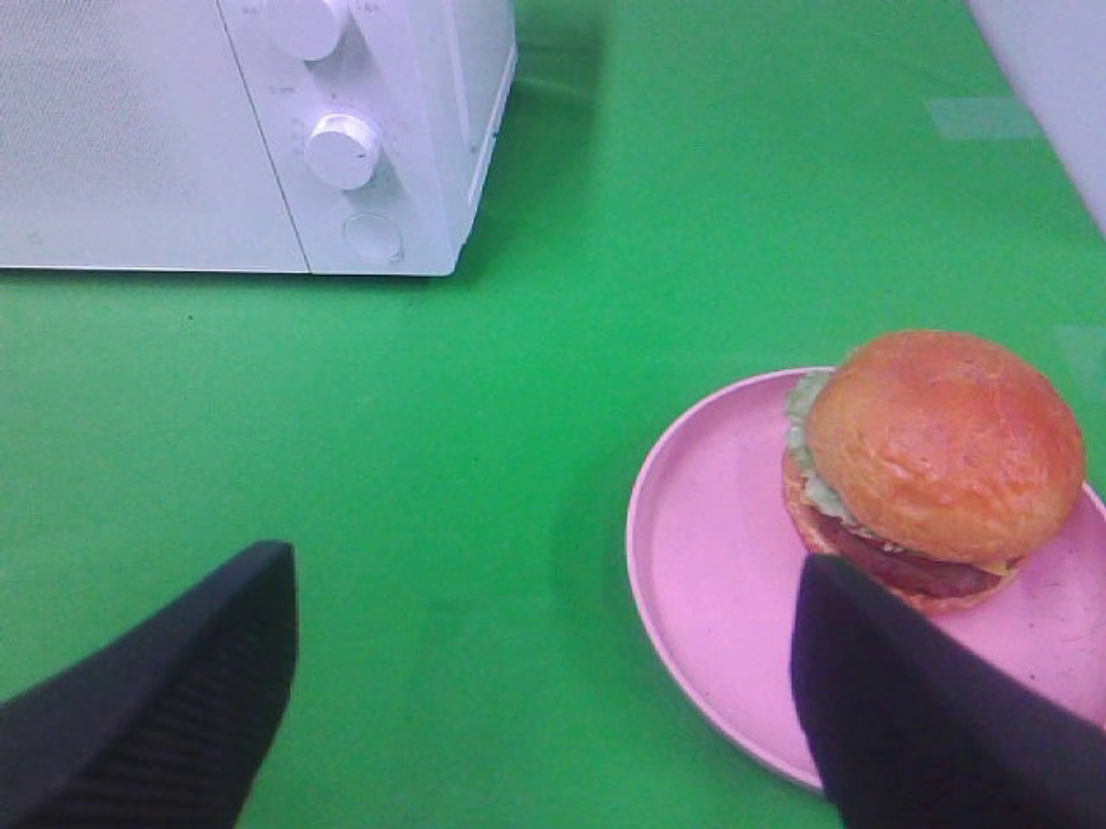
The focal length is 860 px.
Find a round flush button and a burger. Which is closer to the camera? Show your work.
Round flush button: pixel (374, 234), depth ≈ 51.0 cm
Burger: pixel (935, 458), depth ≈ 32.4 cm
Compare the depths: 32.4 < 51.0
Closer to the camera: burger
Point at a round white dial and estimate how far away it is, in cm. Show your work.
Pixel: (343, 145)
Opposite edges: (326, 183), (359, 118)
Size in the image = √((359 - 326)² + (183 - 118)²) = 73 px
Real size ≈ 3.9 cm
Depth = focal length · real size / size in the image = 860 · 3.9 / 73 = 45.9 cm
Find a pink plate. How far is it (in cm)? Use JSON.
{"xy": [716, 551], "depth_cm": 40.2}
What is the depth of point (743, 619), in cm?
38.0
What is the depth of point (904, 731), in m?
0.09
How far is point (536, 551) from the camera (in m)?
0.42
